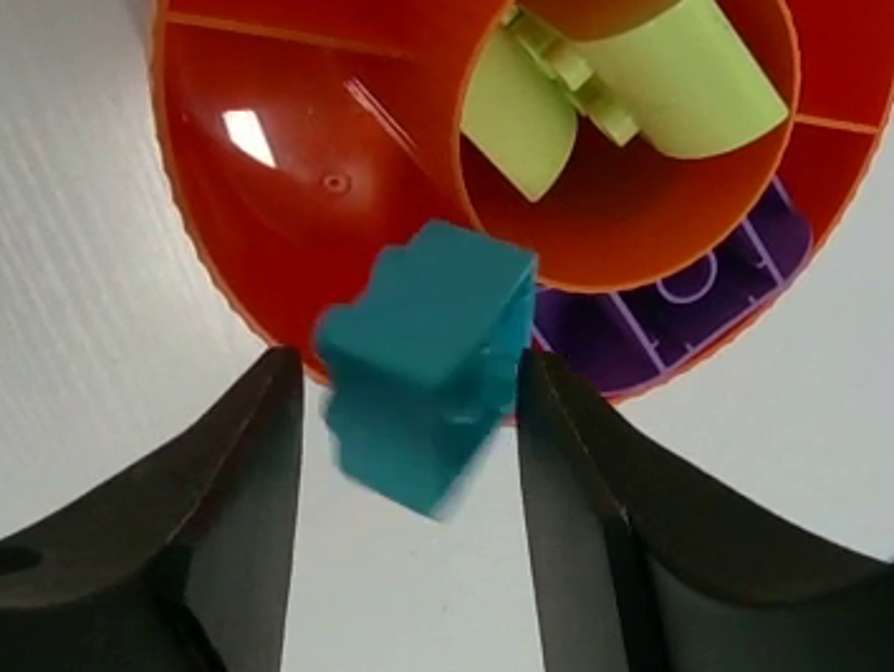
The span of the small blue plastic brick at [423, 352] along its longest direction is 41 mm.
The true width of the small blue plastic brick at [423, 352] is 27 mm.
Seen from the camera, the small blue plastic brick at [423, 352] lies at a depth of 135 mm.
